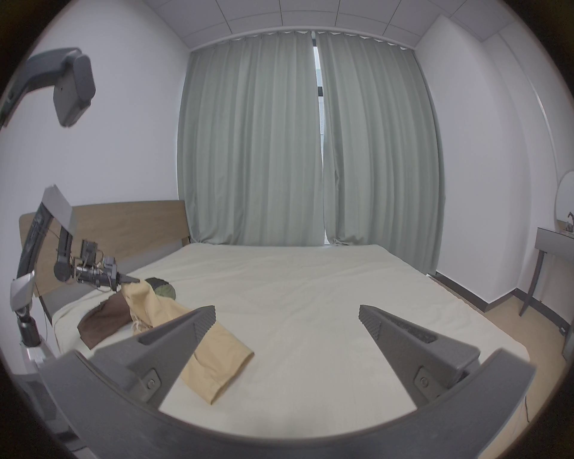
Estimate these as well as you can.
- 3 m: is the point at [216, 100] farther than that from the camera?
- Nope
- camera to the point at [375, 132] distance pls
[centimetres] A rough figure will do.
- About 120 cm
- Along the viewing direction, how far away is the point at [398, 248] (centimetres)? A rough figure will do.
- About 135 cm
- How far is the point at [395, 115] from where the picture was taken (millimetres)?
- About 1105 mm
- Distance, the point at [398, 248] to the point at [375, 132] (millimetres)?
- About 1157 mm
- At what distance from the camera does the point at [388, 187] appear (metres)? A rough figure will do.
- About 1.30 m
